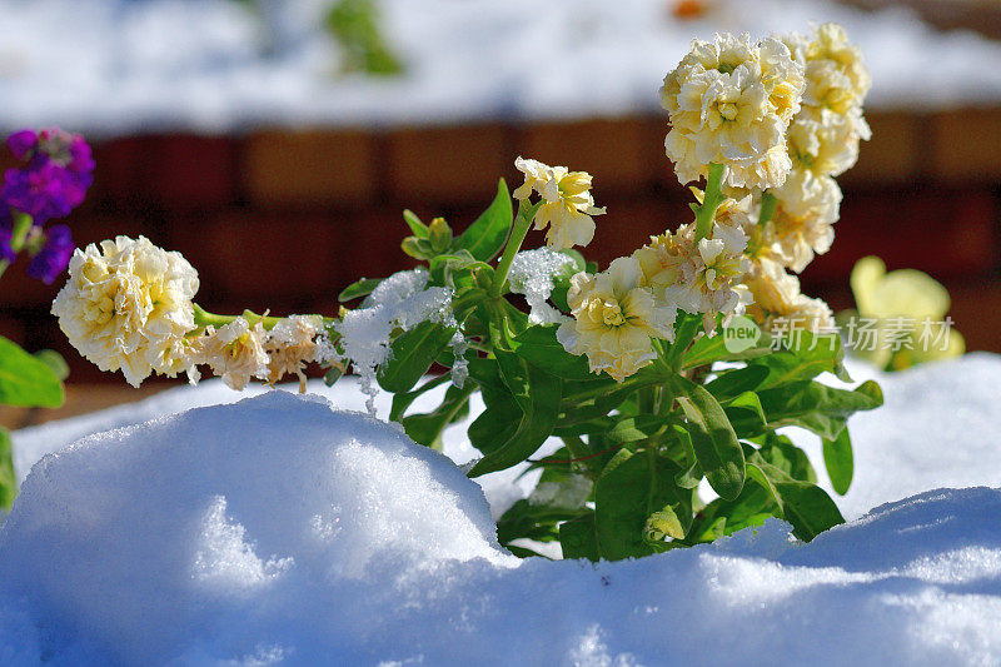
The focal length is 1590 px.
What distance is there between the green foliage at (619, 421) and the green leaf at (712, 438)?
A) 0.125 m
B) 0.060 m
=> B
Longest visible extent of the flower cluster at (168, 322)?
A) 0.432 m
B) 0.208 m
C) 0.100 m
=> C
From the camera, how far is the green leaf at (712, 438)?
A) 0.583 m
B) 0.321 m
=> A
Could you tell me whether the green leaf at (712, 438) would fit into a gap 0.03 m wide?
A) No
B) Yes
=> B
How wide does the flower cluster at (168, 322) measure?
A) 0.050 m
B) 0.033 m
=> A
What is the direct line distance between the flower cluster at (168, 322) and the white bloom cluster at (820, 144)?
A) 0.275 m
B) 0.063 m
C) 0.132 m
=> A
